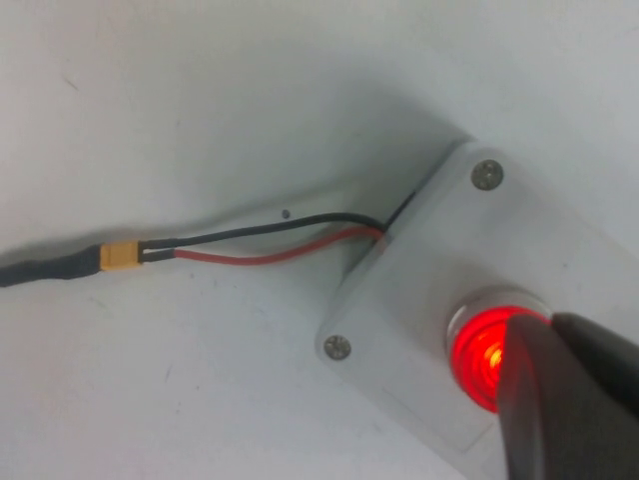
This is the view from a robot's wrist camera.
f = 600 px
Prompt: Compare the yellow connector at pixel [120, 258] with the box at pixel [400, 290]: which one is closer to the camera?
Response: the box

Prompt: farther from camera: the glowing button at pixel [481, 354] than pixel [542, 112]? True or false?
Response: false

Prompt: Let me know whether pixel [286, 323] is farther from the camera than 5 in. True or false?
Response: true

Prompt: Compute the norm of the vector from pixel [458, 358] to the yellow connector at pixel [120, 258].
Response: 147 mm

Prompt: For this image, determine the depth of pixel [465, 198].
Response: 149 mm

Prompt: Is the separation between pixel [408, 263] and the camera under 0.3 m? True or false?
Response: true

